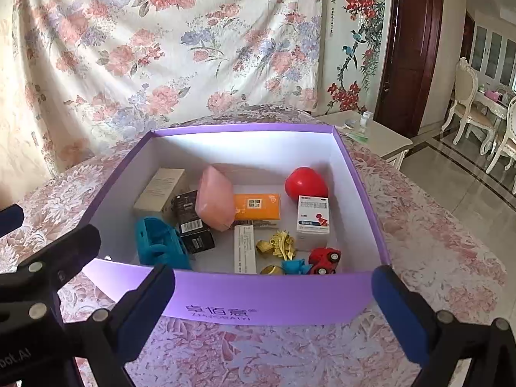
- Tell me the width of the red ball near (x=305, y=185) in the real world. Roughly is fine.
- About 6 cm
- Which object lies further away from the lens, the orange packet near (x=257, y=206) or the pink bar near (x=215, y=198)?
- The orange packet
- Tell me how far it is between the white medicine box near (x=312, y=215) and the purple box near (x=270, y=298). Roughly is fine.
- About 14 cm
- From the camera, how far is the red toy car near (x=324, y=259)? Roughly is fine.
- About 25 cm
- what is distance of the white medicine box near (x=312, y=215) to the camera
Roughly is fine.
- About 29 cm
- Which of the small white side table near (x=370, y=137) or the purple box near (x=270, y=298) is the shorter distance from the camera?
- The purple box
